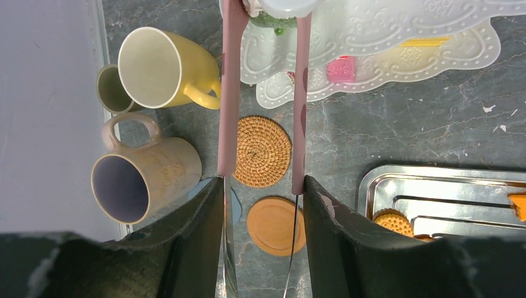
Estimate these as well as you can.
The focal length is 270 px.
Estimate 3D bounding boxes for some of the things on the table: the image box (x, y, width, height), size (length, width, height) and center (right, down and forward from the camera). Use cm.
1. yellow mug: [118, 27, 103, 82], [10.8, 7.9, 10.3], [-8.7, -9.2, 31.8] cm

